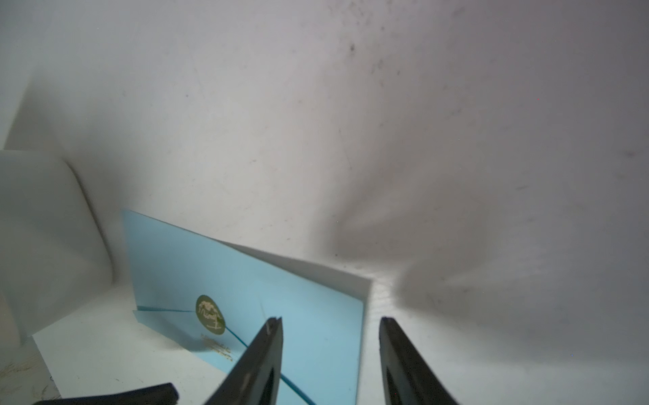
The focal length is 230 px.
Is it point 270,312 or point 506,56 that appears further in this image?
point 270,312

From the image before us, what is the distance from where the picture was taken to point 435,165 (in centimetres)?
8.7

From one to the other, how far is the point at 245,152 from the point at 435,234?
0.329 ft

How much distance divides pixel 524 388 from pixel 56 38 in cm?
36.5

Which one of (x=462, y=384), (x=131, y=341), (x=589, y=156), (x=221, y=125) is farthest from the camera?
(x=131, y=341)

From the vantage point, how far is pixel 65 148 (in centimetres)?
21.9

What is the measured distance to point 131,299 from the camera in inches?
9.09

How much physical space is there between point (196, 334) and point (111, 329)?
0.18 meters

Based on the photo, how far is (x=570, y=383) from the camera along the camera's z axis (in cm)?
8.5

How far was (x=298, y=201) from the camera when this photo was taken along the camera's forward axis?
0.12m

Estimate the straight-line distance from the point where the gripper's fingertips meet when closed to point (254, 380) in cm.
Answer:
3.7

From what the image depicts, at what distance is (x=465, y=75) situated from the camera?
0.255 feet

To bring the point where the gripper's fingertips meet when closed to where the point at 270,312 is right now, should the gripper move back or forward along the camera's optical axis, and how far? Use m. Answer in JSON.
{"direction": "forward", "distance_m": 0.049}

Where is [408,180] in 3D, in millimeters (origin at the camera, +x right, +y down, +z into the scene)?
(34, -8, 93)

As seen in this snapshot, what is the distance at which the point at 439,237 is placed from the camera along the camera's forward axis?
9.3 centimetres

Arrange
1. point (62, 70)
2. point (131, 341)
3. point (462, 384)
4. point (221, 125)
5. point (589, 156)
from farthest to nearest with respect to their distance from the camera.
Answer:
1. point (131, 341)
2. point (62, 70)
3. point (221, 125)
4. point (462, 384)
5. point (589, 156)

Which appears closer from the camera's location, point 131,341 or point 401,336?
point 401,336

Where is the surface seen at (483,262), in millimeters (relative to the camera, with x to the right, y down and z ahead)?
(61, 22, 89)

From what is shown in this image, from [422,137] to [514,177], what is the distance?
3.3 centimetres

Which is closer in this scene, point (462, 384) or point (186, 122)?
point (462, 384)

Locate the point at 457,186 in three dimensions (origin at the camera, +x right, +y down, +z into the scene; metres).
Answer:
(0.049, -0.005, 0.086)

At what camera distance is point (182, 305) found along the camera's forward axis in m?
0.19

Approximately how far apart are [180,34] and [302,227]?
120 mm

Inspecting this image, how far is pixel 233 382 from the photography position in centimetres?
6.3

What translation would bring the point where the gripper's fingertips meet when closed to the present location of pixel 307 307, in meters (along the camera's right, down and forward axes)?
(-0.011, 0.007, 0.036)

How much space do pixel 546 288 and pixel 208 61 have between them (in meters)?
0.18

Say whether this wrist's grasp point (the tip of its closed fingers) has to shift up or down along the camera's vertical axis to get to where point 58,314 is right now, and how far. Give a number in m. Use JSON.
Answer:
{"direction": "down", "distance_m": 0.038}
